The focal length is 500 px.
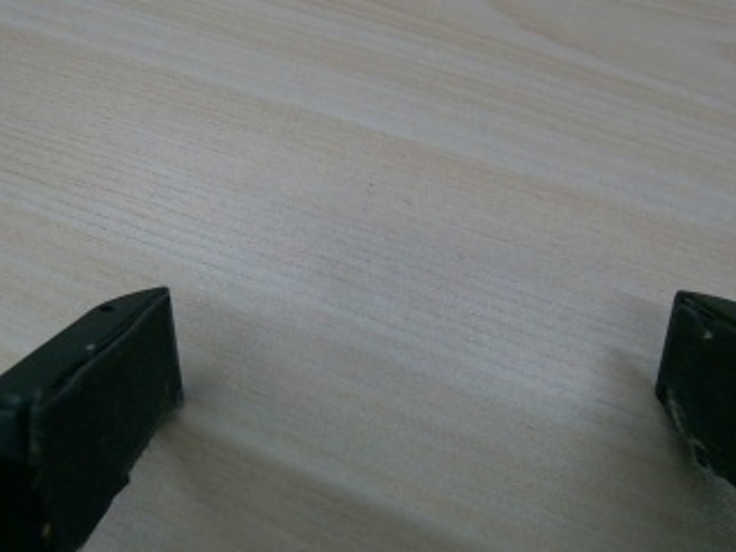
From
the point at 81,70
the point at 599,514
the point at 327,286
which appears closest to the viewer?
the point at 599,514

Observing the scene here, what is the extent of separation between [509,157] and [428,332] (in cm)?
5.1

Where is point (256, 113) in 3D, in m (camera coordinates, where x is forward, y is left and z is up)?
(0.131, 0.029, 0.043)

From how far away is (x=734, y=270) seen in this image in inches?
4.33

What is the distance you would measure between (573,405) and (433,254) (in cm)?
4.3

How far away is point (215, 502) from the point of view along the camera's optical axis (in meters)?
0.09

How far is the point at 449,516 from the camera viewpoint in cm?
8.9

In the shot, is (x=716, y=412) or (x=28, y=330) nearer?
(x=716, y=412)

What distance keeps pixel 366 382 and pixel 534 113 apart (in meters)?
0.08

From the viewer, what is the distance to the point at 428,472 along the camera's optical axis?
9.2cm

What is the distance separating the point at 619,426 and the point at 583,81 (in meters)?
0.09

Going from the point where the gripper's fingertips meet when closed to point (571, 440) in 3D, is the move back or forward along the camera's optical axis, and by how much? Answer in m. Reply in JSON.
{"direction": "back", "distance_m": 0.018}

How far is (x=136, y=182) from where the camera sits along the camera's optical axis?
122mm

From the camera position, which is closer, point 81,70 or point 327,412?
point 327,412

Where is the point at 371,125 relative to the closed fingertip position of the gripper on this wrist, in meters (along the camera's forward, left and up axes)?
(0.017, 0.009, 0.045)

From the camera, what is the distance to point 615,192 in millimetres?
119

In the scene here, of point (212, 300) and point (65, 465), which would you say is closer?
point (65, 465)

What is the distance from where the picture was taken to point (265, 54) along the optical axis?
0.14m

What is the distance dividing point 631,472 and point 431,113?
0.09 m

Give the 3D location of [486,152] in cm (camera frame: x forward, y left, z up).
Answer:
(12.5, -3.0, 3.1)

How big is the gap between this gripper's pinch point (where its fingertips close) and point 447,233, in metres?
0.02

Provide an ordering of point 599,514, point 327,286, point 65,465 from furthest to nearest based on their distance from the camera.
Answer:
point 327,286
point 599,514
point 65,465

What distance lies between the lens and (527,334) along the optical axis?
10.4cm

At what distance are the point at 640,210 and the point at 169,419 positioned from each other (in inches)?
4.47

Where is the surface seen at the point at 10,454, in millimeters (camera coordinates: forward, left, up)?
(53, 38, -19)

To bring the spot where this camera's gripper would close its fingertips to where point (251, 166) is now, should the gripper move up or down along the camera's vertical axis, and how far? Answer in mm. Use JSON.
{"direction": "up", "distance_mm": 33}

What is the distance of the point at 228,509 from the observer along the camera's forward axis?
3.54 inches
